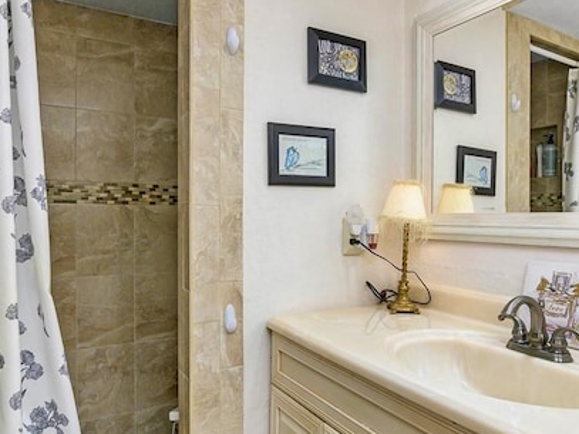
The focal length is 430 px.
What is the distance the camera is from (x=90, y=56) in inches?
85.4

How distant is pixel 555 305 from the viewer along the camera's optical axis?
1065 mm

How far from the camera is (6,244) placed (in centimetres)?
125

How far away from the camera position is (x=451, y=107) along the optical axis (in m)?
1.47

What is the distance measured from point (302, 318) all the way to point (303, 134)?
0.60 meters

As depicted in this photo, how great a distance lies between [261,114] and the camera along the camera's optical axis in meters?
1.41

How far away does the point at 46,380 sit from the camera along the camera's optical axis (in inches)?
53.8

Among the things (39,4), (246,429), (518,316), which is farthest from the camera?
(39,4)

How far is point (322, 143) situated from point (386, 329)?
0.65 m

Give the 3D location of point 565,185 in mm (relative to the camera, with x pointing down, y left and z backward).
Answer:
(-86, -761, -1113)

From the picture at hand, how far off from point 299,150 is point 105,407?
5.31ft

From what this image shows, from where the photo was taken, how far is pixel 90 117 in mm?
2166

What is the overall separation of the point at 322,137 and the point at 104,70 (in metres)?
1.30

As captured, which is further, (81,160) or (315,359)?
(81,160)

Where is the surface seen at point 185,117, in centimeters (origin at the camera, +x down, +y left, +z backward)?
(-30, 30, -134)

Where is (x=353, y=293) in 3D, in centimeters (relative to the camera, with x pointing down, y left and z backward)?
(28, -24, -155)

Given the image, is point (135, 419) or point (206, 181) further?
point (135, 419)

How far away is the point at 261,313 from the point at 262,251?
0.66 feet

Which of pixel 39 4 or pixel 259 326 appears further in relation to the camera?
pixel 39 4

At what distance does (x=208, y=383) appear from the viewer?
132 cm

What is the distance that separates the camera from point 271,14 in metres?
1.42

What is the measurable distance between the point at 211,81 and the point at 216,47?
107 mm

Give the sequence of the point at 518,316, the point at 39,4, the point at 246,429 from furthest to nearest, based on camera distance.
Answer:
the point at 39,4, the point at 246,429, the point at 518,316
